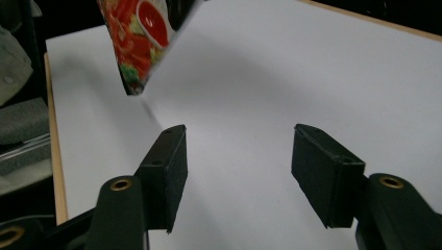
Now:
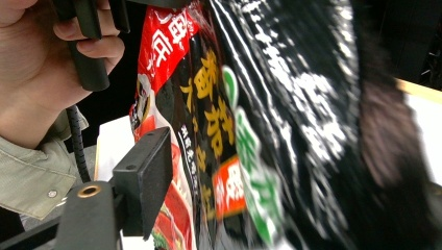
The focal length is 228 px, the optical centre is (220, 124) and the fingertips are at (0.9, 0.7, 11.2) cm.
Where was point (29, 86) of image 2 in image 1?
out of view
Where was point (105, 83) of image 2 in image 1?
out of view
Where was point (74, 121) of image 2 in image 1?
[26, 6]
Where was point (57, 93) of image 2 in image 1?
out of view
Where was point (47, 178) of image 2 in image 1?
[3, 58]
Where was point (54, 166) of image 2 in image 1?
[10, 44]
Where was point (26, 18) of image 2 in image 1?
out of view
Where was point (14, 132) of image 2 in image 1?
out of view
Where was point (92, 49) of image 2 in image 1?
out of view
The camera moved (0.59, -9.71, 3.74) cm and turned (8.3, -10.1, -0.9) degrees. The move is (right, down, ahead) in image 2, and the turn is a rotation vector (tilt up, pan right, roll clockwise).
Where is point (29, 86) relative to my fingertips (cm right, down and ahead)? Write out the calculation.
In image 1: out of view, so can't triangulate
Depth ≈ 20.5 cm
Right of the camera ≈ -17.4 cm
Down from the camera ≈ -3.4 cm
From the fingertips = (right, down, depth) - fingertips = (-17.4, -3.4, 20.5) - (0.9, 0.7, 11.2) = (-18.3, -4.1, 9.3) cm
Between the fingers? no
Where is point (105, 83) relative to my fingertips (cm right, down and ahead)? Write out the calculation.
In image 1: out of view, so can't triangulate
Depth ≈ 22.0 cm
Right of the camera = (x - centre x) * depth / focal length = (105 - 220) * 22.0 / 228 = -11.1 cm
Down from the camera = (y - centre y) * depth / focal length = (83 - 124) * 22.0 / 228 = -4.0 cm
From the fingertips = (right, down, depth) - fingertips = (-11.1, -4.0, 22.0) - (0.9, 0.7, 11.2) = (-12.0, -4.7, 10.8) cm
Between the fingers? no
